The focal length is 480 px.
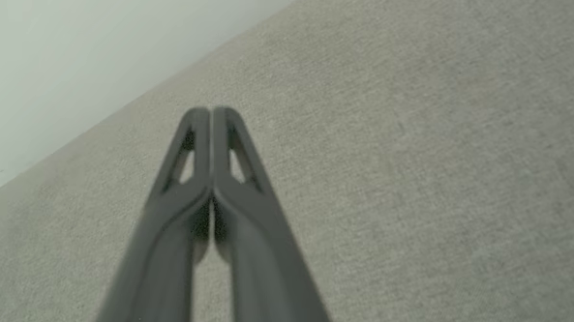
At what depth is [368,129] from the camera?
0.287 m

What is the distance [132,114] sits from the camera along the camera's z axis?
0.507m

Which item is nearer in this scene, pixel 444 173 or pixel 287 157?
pixel 444 173

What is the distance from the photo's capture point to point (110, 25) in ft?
2.211

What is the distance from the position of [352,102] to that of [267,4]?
0.411 metres

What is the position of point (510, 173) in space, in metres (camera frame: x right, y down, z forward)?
(0.098, 0.004, 0.230)

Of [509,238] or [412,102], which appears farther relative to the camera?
[412,102]

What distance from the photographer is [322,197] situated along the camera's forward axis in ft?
0.901

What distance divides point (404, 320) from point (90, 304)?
0.221 meters

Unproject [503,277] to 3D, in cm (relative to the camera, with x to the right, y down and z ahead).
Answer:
(8.5, 4.5, 21.0)

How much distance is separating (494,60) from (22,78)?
73.4 cm

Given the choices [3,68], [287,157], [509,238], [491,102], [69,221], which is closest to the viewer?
[509,238]

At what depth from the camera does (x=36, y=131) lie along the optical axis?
826 mm

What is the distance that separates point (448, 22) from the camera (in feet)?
0.998

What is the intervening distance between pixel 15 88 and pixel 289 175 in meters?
0.669

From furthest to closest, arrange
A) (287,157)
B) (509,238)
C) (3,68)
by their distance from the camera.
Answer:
(3,68) > (287,157) > (509,238)

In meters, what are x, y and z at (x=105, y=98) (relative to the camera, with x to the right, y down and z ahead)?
(-0.310, -0.106, 0.773)

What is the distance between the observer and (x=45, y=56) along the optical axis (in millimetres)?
709

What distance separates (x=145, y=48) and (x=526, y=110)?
0.591 m

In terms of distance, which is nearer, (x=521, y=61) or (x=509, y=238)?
(x=509, y=238)

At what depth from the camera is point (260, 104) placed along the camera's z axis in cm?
36.1

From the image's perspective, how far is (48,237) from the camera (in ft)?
1.395

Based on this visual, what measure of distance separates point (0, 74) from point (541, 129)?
79.0 centimetres
